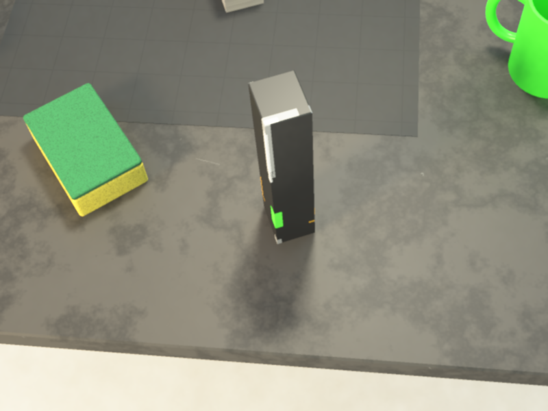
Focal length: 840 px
Measured from the camera, the farther of the box at <284, 154> and the sponge at <85, 148> is the sponge.
Looking through the camera, the spot at pixel <301, 148> is about 0.644m away.
From where the picture was taken, the spot at pixel <320, 162> is about 0.808m away.
The camera depth at the spot at pixel <266, 81> is 0.625m.
distance from the box at <284, 154> to the sponge at <85, 148> is roughly 0.233m
The distance between the camera and the spot at pixel <322, 145> comes out to 0.817m.
